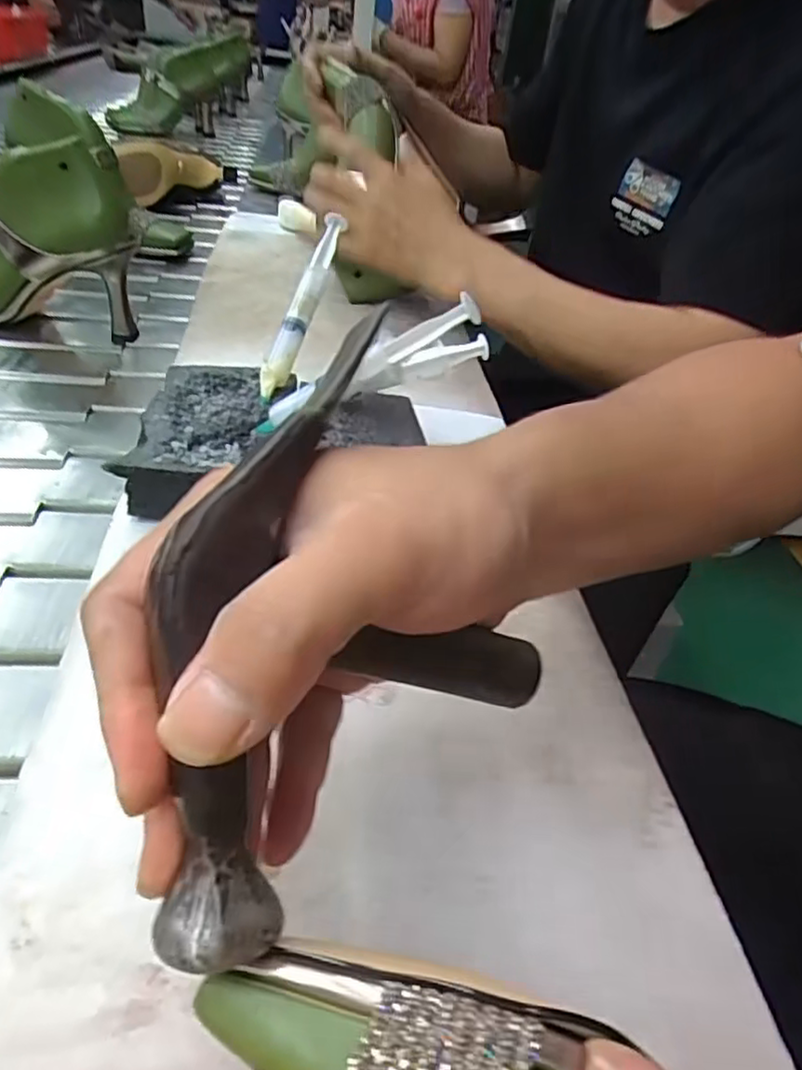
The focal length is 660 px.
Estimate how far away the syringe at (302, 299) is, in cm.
42.0
